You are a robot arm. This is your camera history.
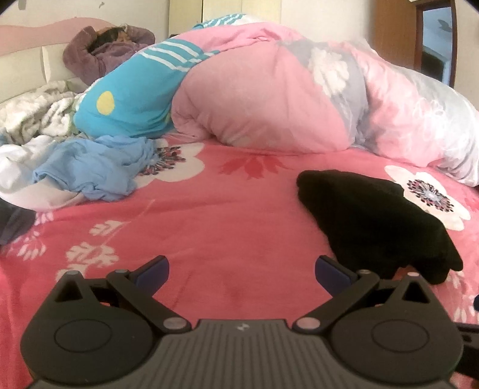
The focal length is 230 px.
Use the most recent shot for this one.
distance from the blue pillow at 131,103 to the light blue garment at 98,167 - 185 millimeters.
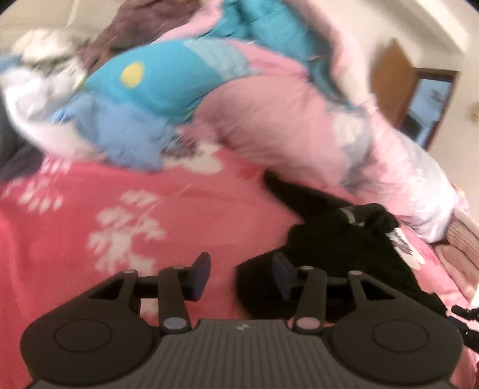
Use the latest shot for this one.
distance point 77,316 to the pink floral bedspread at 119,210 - 183 millimeters.
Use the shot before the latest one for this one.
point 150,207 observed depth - 299 millimeters.
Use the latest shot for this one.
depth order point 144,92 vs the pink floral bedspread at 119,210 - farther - Point 144,92.
